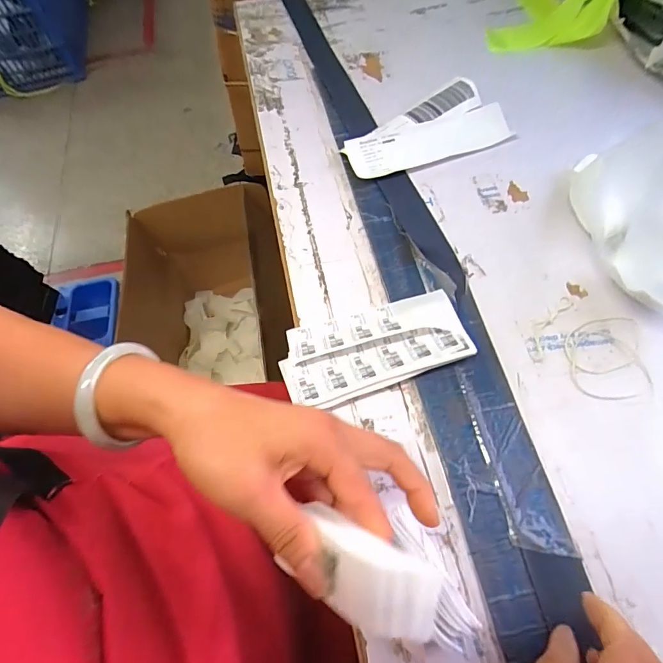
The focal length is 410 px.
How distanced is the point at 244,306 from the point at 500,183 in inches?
35.43

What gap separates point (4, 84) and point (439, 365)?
231.2cm

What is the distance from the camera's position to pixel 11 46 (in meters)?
1.69

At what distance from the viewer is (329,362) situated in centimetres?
36.1

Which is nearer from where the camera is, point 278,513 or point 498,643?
point 278,513

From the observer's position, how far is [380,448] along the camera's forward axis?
9.73 inches

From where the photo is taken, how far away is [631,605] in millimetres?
276

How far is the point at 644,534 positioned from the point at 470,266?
25.4 cm

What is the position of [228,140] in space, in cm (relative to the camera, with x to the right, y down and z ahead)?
(-41.0, -76.3, 165.6)

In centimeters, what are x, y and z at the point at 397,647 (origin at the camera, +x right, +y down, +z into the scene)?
(4.3, 20.6, 27.1)

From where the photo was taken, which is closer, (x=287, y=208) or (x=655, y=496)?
(x=655, y=496)

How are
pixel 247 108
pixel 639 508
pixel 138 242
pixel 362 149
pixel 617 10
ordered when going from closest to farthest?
1. pixel 639 508
2. pixel 362 149
3. pixel 617 10
4. pixel 247 108
5. pixel 138 242

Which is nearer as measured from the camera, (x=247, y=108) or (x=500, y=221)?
(x=500, y=221)

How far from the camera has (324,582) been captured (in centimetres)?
20.2

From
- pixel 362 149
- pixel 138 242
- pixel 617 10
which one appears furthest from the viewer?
pixel 138 242

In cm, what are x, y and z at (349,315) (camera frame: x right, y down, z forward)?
(1.7, -1.5, 39.1)

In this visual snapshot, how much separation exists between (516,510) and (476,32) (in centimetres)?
67.3

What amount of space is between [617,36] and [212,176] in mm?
1431

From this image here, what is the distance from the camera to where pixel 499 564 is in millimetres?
291

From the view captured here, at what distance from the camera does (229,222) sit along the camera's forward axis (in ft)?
3.32

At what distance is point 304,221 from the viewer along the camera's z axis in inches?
17.94

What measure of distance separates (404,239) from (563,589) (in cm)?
31.8

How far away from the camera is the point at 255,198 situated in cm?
97.7
